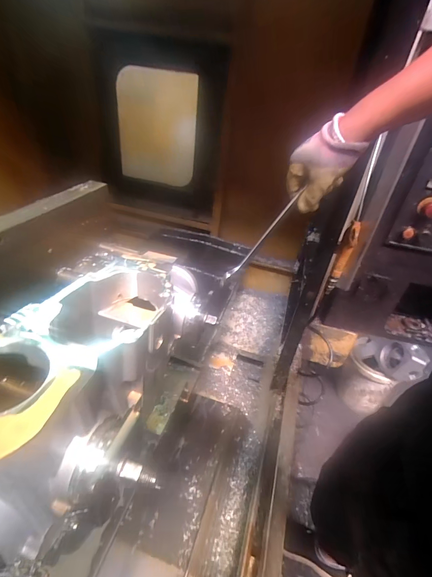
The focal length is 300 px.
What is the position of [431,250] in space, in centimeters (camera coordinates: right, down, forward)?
(58.5, -10.3, 82.7)

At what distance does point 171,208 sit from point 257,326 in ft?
2.796

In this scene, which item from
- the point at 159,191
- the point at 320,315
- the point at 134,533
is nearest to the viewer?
the point at 134,533

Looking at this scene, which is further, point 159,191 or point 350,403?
point 350,403

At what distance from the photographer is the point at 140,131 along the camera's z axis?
177.7 centimetres

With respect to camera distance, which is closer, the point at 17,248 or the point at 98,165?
the point at 17,248

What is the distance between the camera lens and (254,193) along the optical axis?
1.773 metres

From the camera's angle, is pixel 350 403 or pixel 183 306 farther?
pixel 350 403

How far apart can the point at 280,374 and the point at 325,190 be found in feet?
1.965

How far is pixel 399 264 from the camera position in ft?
2.901

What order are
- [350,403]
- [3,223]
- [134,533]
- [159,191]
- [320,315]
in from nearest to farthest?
[3,223] → [134,533] → [320,315] → [159,191] → [350,403]

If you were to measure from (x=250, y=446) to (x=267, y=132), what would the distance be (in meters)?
1.337

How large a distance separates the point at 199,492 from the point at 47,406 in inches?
29.17

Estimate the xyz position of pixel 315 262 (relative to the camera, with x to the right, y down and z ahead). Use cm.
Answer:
(23.0, -5.9, 70.7)

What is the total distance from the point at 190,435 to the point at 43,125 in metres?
1.649

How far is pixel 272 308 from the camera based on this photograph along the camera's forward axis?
6.181 feet

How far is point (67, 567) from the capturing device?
480 millimetres

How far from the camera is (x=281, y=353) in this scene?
0.868 m

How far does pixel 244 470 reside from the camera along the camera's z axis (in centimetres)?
92.9

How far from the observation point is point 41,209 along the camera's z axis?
0.450 m

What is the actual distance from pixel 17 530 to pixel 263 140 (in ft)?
5.247

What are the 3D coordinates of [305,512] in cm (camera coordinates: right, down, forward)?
(33.0, 82.7, 113.0)

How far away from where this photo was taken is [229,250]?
64.45 inches
